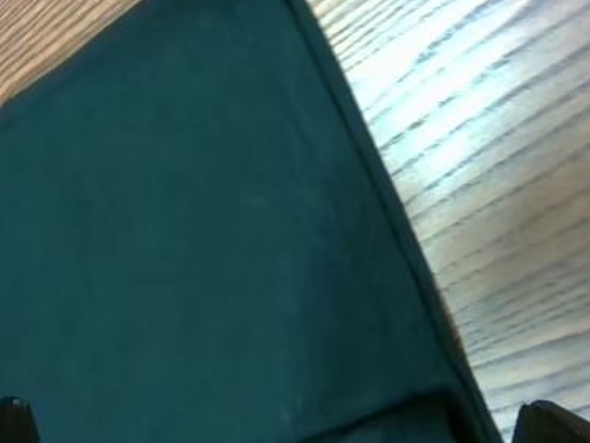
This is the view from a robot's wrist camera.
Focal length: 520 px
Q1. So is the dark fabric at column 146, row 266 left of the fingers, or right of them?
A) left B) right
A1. A

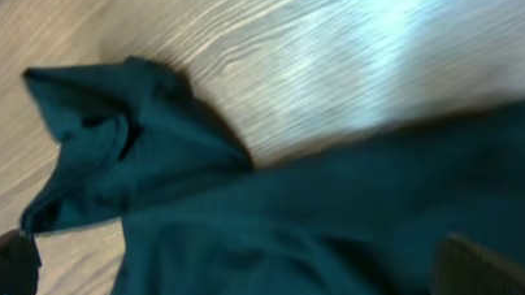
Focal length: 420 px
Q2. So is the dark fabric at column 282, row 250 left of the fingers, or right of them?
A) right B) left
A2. A

